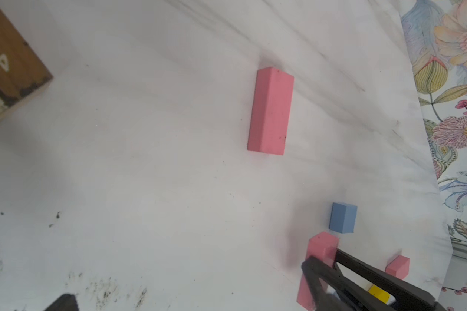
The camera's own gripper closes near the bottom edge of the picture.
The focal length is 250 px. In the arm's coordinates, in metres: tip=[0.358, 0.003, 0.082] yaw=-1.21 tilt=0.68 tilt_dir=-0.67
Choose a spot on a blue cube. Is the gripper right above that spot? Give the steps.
Blue cube: at (343, 214)
Spot straight below the gripper: (131, 241)
Gap right in the image ≈ 0.237 m
Gap up in the image ≈ -0.024 m, after correcting for the viewing angle (in raw pixels, the point is above the landing spot)
Image right, in the arm's axes = (cos(yaw), sin(yaw)) = (cos(-1.21), sin(-1.21)) = (0.353, -0.936)
Image up, in the arm's axes = (-sin(yaw), cos(yaw)) = (0.936, 0.353)
Move = gap right × image right + gap up × image up = 0.237 × (0.353, -0.936) + (-0.024) × (0.936, 0.353) = (0.061, -0.230) m
Goal = tip + move = (0.358, 0.003) + (0.061, -0.230) = (0.419, -0.227) m
Length of the move = √(0.061² + (-0.230)²) = 0.238 m
Lined up (within 0.02 m)? 0.238 ≥ 0.02, so no
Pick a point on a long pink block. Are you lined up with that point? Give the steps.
Long pink block: at (274, 82)
Spot straight below the gripper: (131, 241)
Gap right in the image ≈ 0.107 m
Gap up in the image ≈ 0.096 m
Image right, in the arm's axes = (cos(yaw), sin(yaw)) = (cos(-1.21), sin(-1.21)) = (0.353, -0.936)
Image up, in the arm's axes = (-sin(yaw), cos(yaw)) = (0.936, 0.353)
Move = gap right × image right + gap up × image up = 0.107 × (0.353, -0.936) + 0.096 × (0.936, 0.353) = (0.128, -0.066) m
Goal = tip + move = (0.358, 0.003) + (0.128, -0.066) = (0.486, -0.063) m
Length of the move = √(0.128² + (-0.066)²) = 0.144 m
Lined up (within 0.02 m)? 0.144 ≥ 0.02, so no
